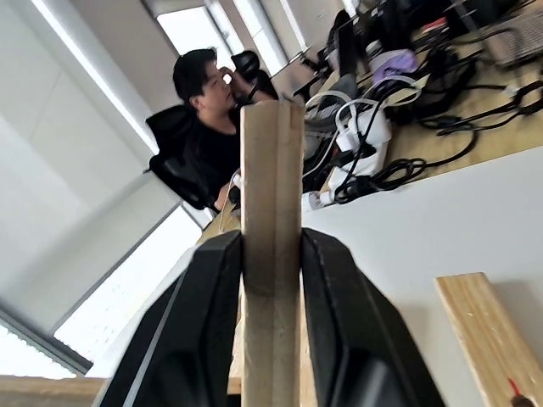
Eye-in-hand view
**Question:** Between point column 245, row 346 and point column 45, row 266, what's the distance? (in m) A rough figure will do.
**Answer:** about 1.60 metres

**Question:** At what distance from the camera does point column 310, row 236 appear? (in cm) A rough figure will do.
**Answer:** about 9 centimetres

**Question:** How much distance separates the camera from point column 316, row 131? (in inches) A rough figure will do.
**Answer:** about 23 inches

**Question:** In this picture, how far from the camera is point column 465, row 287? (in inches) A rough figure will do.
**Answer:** about 8 inches

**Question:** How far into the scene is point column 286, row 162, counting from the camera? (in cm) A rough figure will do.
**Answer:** about 9 centimetres

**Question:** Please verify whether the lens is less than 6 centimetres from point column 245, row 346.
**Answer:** no

